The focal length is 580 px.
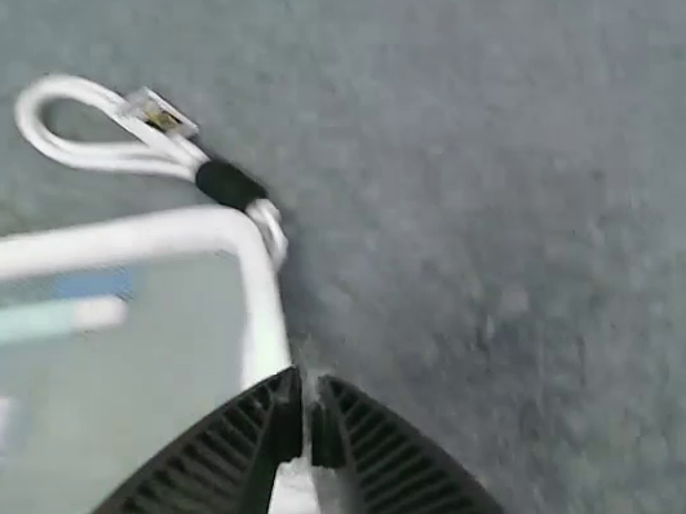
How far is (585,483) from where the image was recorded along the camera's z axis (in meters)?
0.244

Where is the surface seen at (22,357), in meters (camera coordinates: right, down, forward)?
(-0.131, 0.041, 0.239)

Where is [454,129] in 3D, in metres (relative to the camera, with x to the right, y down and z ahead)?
(0.062, -0.071, 0.328)

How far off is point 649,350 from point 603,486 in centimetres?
7.2

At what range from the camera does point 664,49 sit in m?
0.374

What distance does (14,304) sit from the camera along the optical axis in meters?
0.247

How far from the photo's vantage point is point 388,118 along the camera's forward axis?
326mm

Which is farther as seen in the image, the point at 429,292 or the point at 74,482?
the point at 429,292

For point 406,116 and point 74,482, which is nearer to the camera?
point 74,482

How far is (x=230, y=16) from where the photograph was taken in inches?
13.63

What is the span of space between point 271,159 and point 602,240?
0.179m

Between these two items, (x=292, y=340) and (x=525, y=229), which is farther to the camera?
(x=525, y=229)

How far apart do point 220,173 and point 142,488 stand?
202 mm

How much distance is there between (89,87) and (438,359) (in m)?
0.225

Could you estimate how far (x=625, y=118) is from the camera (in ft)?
1.133

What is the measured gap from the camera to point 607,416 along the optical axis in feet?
0.853

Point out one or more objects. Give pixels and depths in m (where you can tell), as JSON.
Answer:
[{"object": "pouch", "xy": [120, 350]}, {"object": "strap", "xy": [94, 131], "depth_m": 0.298}]

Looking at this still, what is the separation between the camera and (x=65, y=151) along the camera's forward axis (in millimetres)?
288
